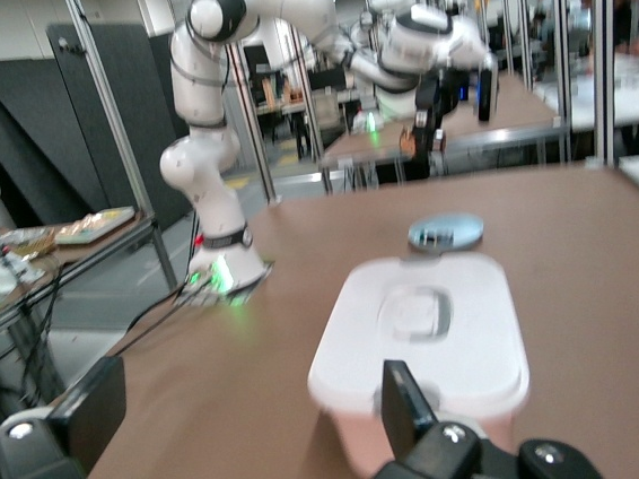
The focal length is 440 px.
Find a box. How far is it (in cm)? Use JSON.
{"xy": [431, 360], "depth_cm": 43.1}
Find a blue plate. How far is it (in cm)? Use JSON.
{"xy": [445, 234], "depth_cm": 111.0}
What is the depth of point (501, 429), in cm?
38.6
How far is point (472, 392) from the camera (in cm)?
38.4
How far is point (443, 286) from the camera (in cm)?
54.3
